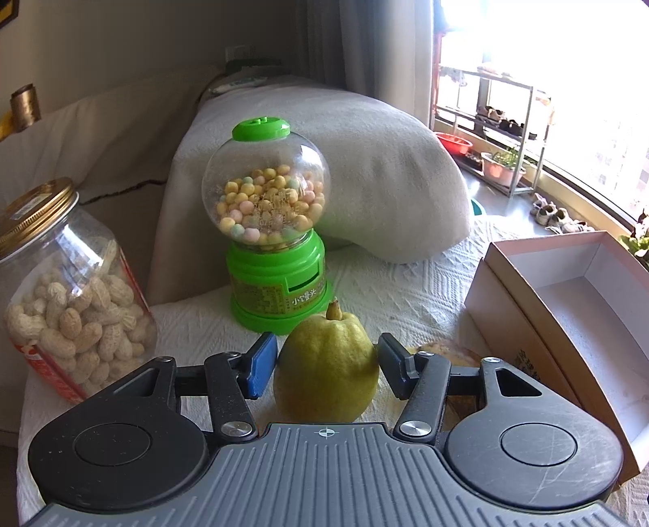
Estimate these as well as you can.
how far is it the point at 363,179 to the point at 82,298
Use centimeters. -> About 22.4 cm apart.
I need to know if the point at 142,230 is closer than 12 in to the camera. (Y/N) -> N
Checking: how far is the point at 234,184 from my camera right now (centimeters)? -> Somewhere near 18.0 cm.
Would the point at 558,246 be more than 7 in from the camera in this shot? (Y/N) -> Y
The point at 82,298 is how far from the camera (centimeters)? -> 14.2 cm or so.
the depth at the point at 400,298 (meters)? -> Roughly 0.255 m from the viewpoint.
